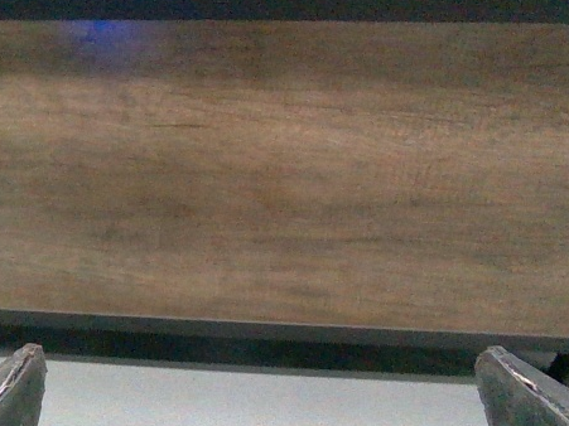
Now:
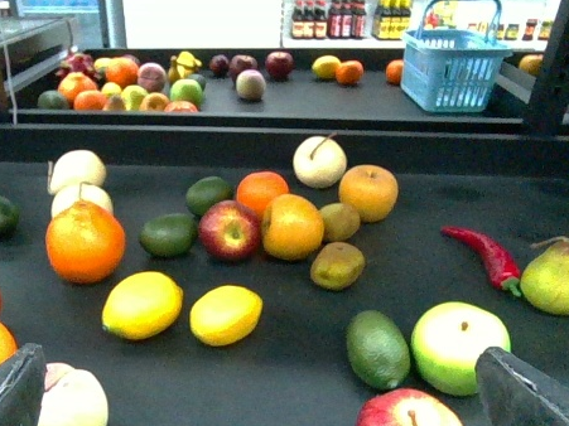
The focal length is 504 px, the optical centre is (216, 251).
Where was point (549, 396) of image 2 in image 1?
on the gripper
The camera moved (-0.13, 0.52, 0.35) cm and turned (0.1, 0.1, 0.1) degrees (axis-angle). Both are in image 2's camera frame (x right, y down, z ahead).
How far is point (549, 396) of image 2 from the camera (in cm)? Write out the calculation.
Match in image 1: it moves with the camera, so can't triangulate
Estimated depth: about 8.1 cm
